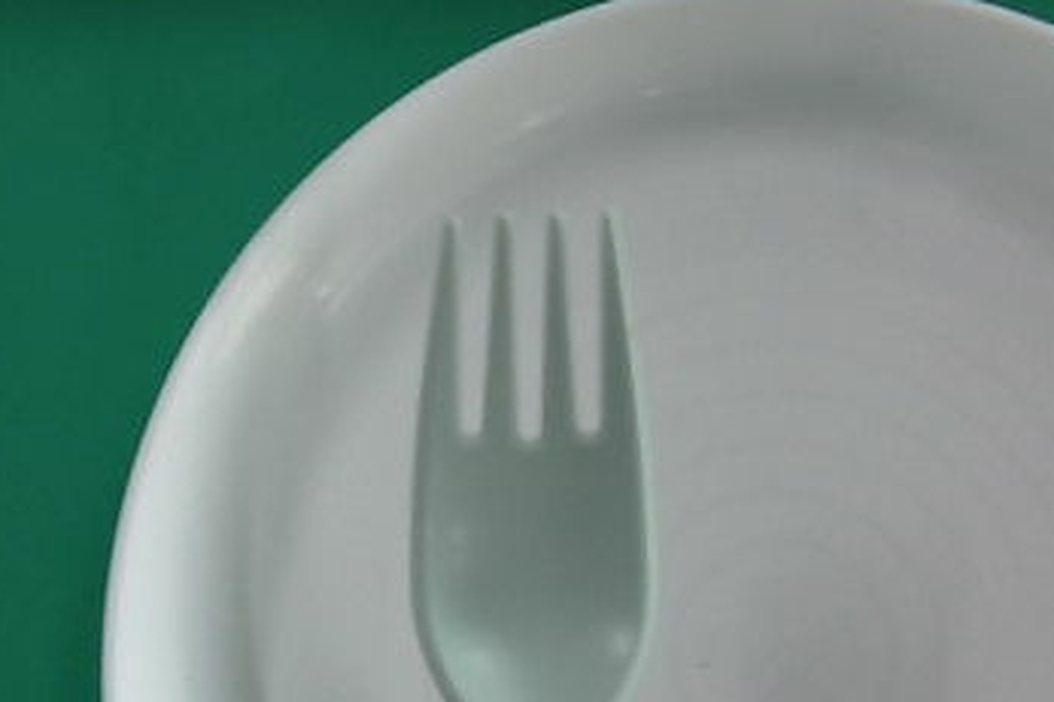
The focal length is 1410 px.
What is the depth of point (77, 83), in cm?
20.8
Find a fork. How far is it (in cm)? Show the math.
Position in the image: (533, 594)
Endpoints: (417, 632), (642, 632)
Size in pixels = 642 - 417 = 225 px
Physical size ≈ 2.9 cm
Distance from the camera = focal length × physical size / size in pixels = 1410 × 2.9 / 225 = 18.2 cm
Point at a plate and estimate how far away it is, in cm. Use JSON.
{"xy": [930, 502], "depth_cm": 20.0}
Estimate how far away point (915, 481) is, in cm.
20.1
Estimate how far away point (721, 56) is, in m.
0.19
